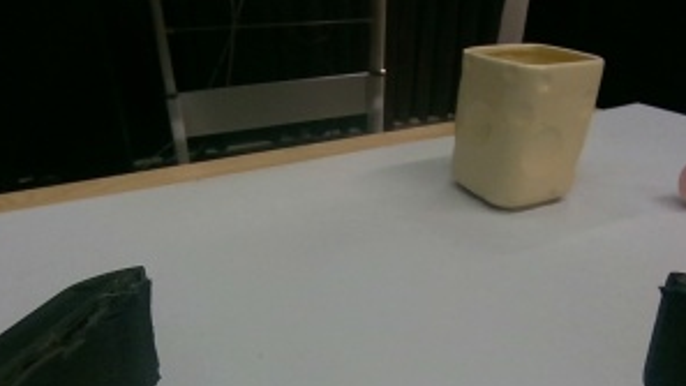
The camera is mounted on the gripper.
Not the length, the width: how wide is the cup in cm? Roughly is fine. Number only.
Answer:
10
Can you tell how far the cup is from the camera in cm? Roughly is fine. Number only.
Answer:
34
